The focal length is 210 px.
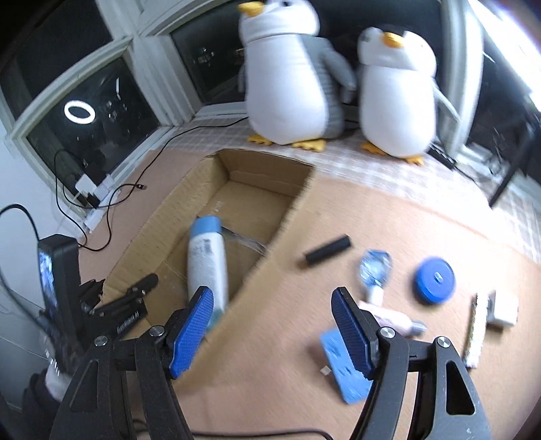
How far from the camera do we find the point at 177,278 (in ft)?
0.806

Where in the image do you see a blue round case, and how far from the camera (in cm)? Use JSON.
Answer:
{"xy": [434, 279], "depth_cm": 16.0}

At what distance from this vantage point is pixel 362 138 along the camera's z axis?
31.9cm

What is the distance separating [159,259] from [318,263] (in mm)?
210

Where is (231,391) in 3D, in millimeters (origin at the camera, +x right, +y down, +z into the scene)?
(-40, 156, 165)

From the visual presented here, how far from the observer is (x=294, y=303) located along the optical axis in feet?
0.663

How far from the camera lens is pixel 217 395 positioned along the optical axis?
164 millimetres

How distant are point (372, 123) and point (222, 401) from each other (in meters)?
0.394

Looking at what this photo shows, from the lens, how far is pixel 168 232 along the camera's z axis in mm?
262

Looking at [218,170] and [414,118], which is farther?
[218,170]

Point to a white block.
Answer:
(503,308)

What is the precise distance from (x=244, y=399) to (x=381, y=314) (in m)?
0.153

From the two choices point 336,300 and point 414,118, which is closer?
point 336,300

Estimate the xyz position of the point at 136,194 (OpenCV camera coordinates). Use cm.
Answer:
(-31.1, -9.4, 40.3)

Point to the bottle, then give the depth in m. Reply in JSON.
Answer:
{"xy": [207, 260], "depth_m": 0.215}

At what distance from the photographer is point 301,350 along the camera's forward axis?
0.176m

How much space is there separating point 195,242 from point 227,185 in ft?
0.393

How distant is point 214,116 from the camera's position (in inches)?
20.24

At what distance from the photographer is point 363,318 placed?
0.080 meters

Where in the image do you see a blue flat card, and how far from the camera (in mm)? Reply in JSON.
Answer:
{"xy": [341, 366], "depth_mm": 145}

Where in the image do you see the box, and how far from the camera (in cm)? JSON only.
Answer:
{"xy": [291, 216], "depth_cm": 17.6}

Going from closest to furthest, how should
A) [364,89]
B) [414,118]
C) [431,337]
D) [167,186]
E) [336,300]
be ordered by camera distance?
1. [336,300]
2. [431,337]
3. [414,118]
4. [364,89]
5. [167,186]

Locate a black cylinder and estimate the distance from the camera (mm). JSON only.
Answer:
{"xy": [326, 254], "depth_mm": 209}
